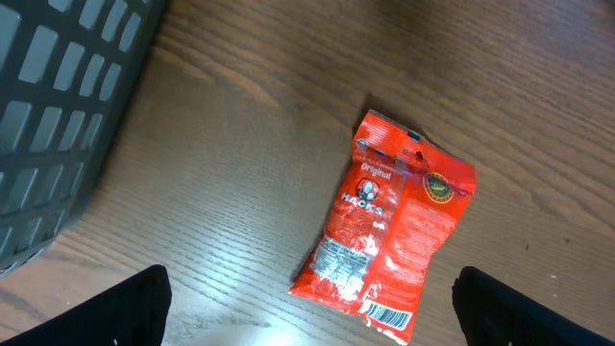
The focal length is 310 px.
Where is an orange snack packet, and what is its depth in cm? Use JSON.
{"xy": [408, 185], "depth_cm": 24.5}
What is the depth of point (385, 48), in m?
0.270
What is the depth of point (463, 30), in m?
0.271
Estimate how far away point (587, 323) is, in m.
0.290
